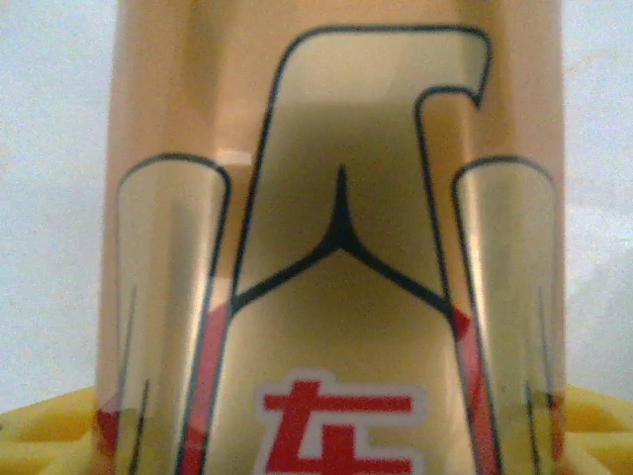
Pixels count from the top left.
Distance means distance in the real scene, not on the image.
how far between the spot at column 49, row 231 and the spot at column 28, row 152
21mm
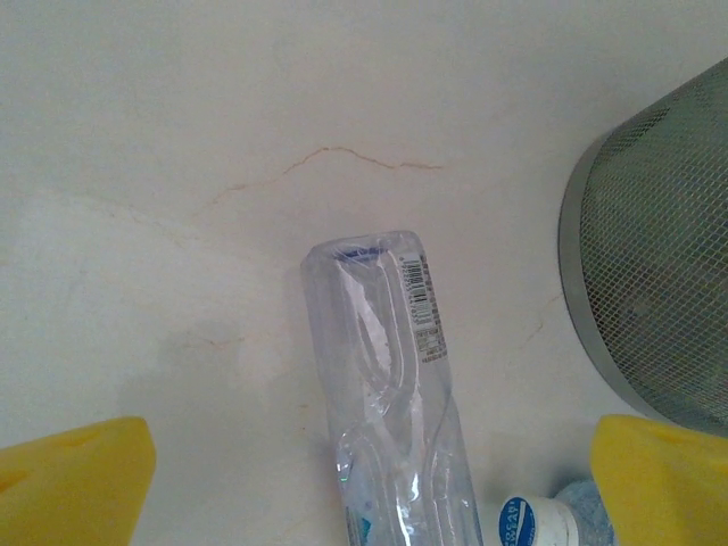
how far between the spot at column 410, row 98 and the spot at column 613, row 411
221mm
